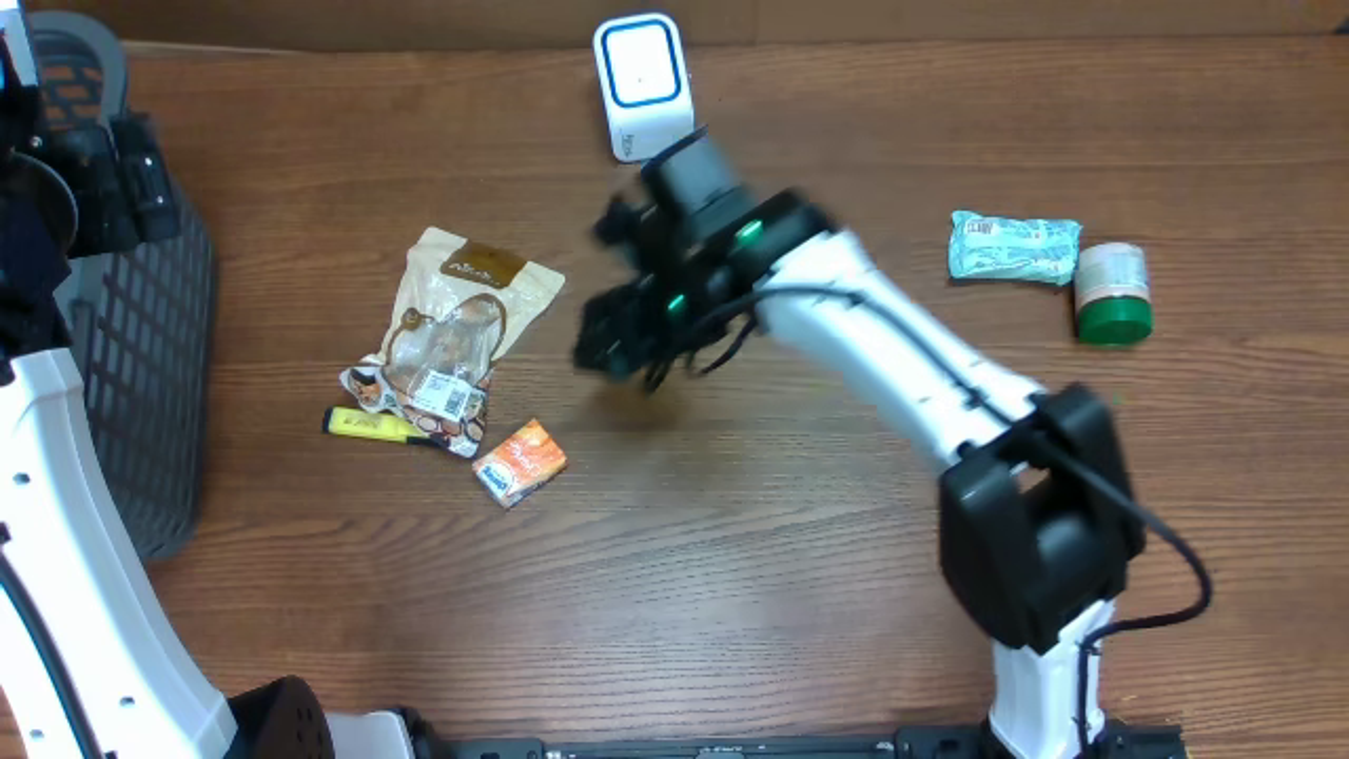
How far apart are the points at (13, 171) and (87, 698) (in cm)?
23.5
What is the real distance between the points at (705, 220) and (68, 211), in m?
0.37
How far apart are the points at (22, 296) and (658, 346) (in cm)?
45.5
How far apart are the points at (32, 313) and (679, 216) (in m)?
0.41
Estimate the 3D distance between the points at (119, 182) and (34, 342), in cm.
18.0
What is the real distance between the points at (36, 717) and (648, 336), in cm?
47.2
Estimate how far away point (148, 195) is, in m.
0.53
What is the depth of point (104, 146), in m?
0.50
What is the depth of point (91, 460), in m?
0.38
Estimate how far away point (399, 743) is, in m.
0.66
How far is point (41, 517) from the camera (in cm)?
34.7
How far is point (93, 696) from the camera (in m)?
0.36
